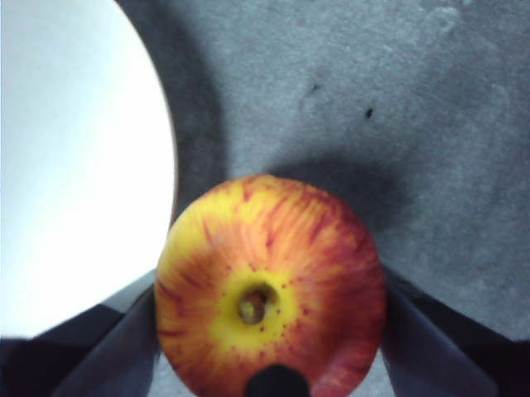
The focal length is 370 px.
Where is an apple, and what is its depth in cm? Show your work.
Position in the image: (269, 272)
Endpoints: (155, 285), (383, 285)
Span in the image = 383 - 155 = 228 px
Physical span ≈ 6.4 cm
Distance from the camera = focal length * physical span / span in the image = 370 * 6.4 / 228 = 10.4 cm
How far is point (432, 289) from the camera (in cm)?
10.9
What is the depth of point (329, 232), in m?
0.099
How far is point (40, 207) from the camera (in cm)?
17.3
